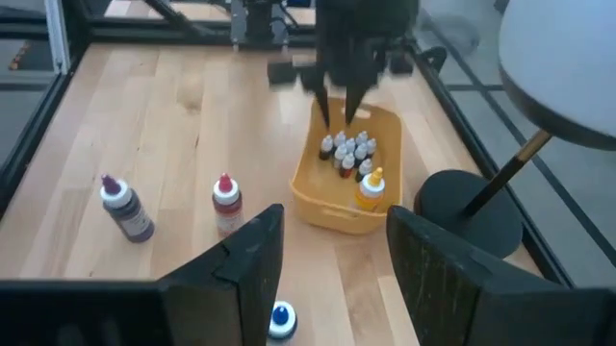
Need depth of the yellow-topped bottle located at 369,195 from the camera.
About 37.5 centimeters.
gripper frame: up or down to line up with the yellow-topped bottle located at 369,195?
Down.
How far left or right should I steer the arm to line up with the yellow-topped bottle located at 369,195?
Right by 6.4 centimeters.
